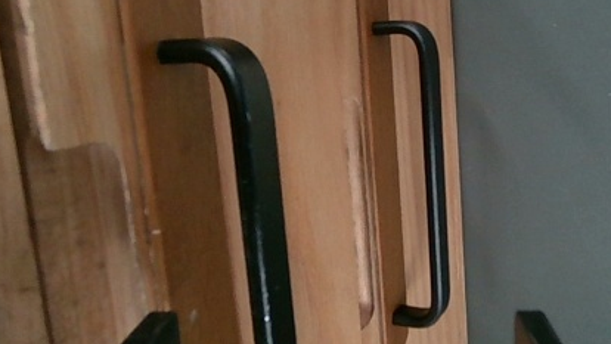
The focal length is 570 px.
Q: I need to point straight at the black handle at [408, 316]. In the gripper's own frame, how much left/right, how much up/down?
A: 2.6 centimeters right, then 7.3 centimeters down
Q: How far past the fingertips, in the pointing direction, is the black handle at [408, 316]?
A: 15.4 centimeters
